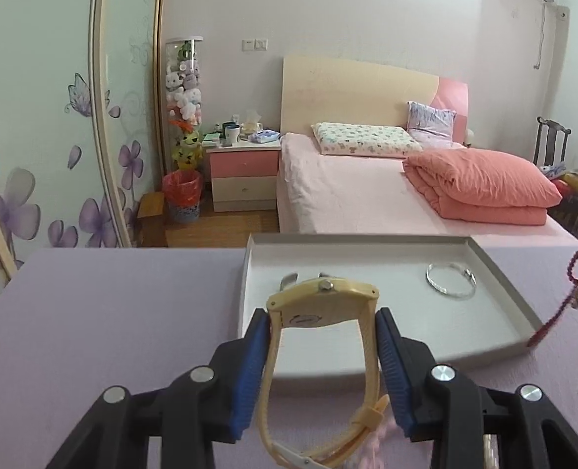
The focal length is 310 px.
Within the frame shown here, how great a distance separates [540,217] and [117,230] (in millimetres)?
2132

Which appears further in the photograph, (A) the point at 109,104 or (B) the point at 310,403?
(A) the point at 109,104

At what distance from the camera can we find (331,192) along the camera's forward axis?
131.0 cm

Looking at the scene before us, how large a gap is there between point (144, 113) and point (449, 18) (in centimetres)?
231.2

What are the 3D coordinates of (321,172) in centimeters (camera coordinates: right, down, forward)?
(15.8, -30.8, 148.6)

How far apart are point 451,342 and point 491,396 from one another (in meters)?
0.26

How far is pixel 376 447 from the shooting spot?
18.6 cm

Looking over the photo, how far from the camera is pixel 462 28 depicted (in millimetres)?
1710

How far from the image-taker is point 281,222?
1585 millimetres

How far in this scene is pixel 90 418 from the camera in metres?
0.05

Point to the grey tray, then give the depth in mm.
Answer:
(502, 284), 319 mm

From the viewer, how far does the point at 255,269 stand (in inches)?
14.94

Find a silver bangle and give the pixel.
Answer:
(450,280)

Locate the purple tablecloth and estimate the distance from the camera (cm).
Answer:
(101, 315), 29.8 cm

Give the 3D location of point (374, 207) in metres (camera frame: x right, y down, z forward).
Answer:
(0.345, -0.111, 1.208)

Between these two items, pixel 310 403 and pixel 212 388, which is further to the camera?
pixel 310 403

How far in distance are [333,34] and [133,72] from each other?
4.370 feet

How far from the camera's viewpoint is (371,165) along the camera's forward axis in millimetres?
1627

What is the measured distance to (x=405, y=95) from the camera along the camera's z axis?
6.418 ft

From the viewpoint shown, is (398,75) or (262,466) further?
(398,75)

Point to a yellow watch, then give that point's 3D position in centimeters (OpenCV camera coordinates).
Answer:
[322, 303], at (1.3, 2.7, 11.8)
